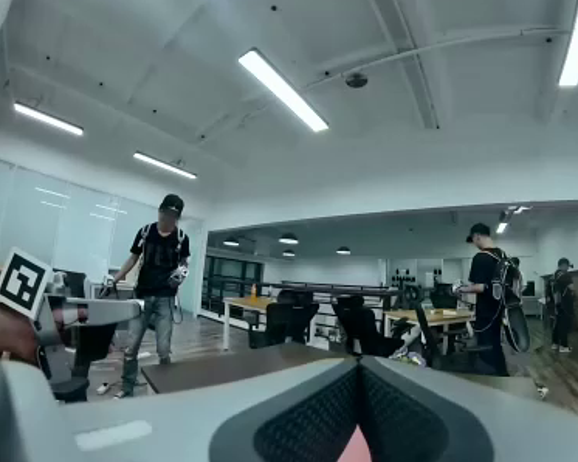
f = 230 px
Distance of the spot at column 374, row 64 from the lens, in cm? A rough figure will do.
around 161 centimetres
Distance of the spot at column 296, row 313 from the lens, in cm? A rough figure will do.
around 208 centimetres
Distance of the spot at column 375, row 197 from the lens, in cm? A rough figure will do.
around 311 centimetres
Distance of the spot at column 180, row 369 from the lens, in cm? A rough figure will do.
around 81 centimetres
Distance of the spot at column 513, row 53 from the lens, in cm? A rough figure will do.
around 123 centimetres
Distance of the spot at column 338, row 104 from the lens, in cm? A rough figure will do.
around 292 centimetres
